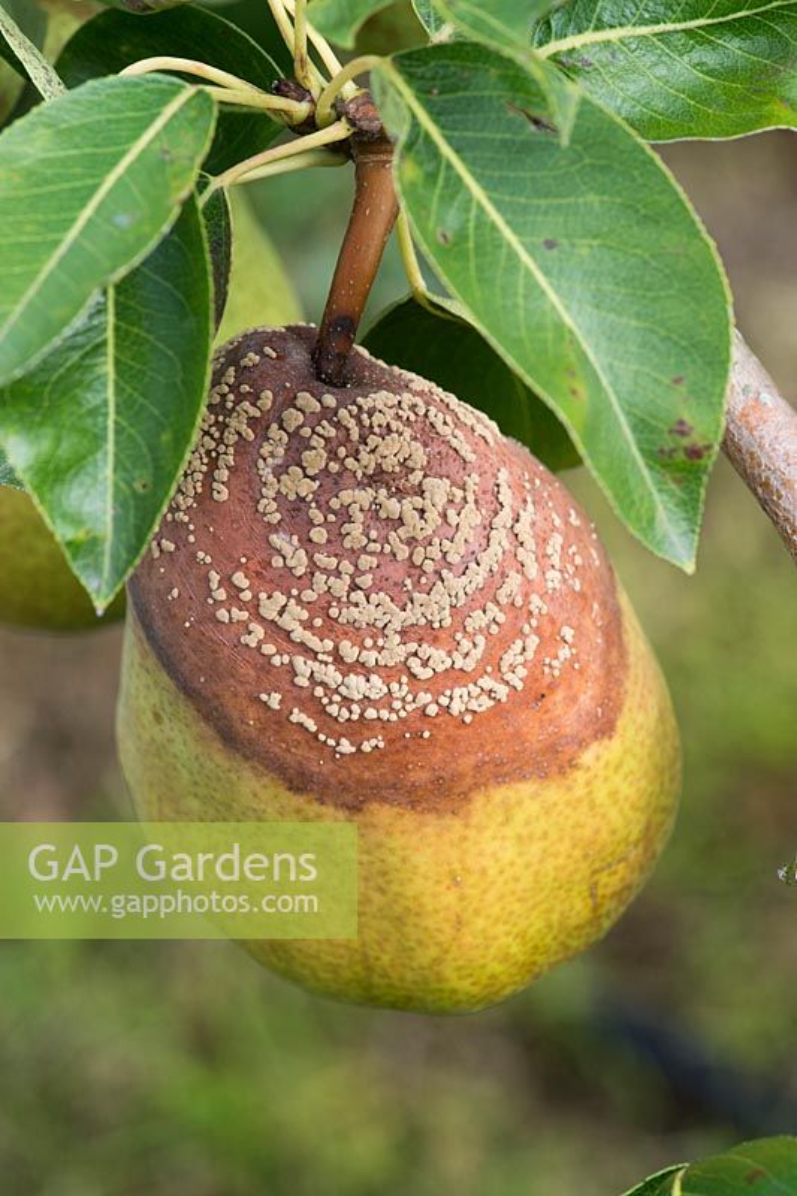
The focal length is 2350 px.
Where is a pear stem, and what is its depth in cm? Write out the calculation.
Pixel: (359, 256)
Edge pixels: (329, 384), (383, 133)
Span in pixels = √((383 − 329)² + (384 − 133)²) = 257 px
Actual span ≈ 3.4 cm
Depth = focal length × actual span / span in pixels = 2350 × 3.4 / 257 = 31.1 cm
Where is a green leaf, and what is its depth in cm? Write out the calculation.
Pixel: (573, 275)
Edge pixels: (429, 47), (694, 553)
Span in pixels = √((694 − 429)² + (553 − 47)²) = 571 px
Actual span ≈ 6.6 cm
Depth = focal length × actual span / span in pixels = 2350 × 6.6 / 571 = 27.2 cm
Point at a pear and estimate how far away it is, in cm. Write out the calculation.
Pixel: (399, 673)
Edge pixels: (220, 356), (555, 960)
Span in pixels = √((555 − 220)² + (960 − 356)²) = 691 px
Actual span ≈ 9.4 cm
Depth = focal length × actual span / span in pixels = 2350 × 9.4 / 691 = 32.0 cm
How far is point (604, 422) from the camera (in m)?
0.267
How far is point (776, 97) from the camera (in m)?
0.318
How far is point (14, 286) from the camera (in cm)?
25.6
